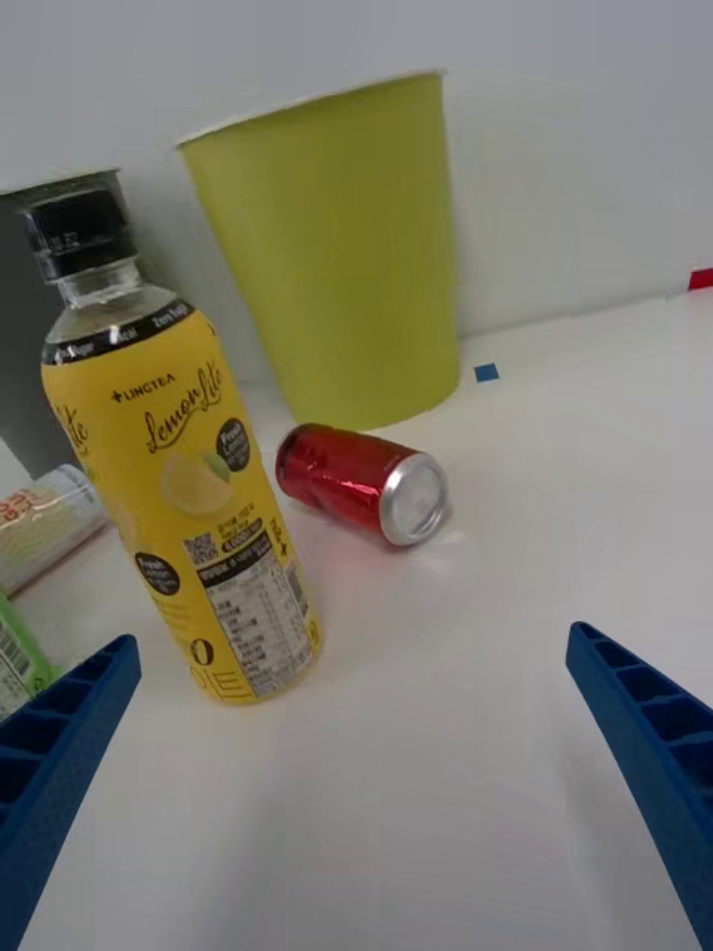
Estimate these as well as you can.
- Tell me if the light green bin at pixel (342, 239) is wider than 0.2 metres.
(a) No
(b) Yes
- (a) No
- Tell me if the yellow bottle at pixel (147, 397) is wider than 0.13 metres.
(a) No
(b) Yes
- (a) No
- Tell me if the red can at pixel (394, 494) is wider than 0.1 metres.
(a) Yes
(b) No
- (b) No
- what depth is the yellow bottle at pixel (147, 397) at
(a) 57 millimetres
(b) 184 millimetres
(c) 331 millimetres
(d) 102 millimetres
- (b) 184 millimetres
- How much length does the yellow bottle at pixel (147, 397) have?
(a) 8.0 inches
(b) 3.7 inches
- (a) 8.0 inches
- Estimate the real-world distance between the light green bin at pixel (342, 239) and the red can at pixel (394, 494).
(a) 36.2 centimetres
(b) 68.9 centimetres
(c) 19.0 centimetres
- (c) 19.0 centimetres
